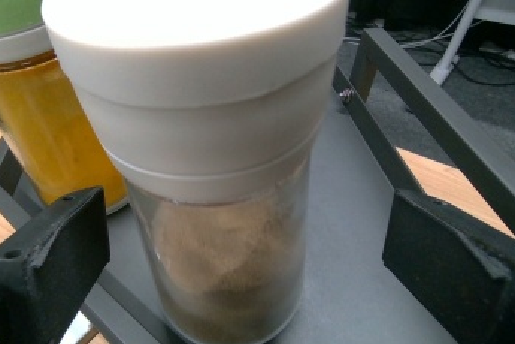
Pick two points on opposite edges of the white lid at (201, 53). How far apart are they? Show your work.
Actual size: about 5.0 cm
Endpoints: (58, 53), (333, 53)
Size in the image = 333 - 58 = 275 px
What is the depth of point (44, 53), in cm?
13.5
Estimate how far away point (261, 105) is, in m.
0.057
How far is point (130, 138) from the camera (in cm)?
6.3
